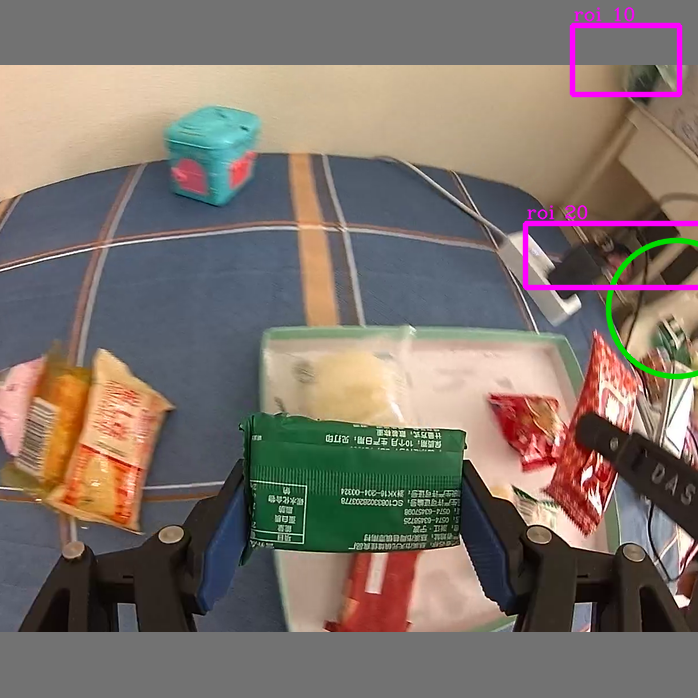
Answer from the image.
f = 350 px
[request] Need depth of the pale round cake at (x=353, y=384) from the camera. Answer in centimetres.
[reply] Close to 21.1 cm.
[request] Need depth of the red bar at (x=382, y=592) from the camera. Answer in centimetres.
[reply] The depth is 17.2 cm.
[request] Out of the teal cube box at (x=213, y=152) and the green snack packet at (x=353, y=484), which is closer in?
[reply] Should be the green snack packet.
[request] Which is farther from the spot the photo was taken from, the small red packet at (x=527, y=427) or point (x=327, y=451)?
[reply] Farther: the small red packet at (x=527, y=427)
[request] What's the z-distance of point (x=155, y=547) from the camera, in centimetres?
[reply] The camera is 6.2 cm from point (x=155, y=547).
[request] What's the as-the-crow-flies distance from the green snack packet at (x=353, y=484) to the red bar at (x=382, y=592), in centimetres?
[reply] About 13.1 cm, straight-line.
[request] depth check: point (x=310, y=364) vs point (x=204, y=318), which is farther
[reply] Point (x=204, y=318) sits farther back.
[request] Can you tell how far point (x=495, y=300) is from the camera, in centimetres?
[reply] It's about 35.1 cm away.
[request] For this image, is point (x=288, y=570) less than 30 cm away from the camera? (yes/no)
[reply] yes
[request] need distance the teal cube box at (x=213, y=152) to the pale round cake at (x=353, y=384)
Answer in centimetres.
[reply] About 24.6 cm apart.
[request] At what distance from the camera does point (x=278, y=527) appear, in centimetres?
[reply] The camera is 9.0 cm from point (x=278, y=527).
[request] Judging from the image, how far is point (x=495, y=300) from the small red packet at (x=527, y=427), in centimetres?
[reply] Roughly 15.5 cm.
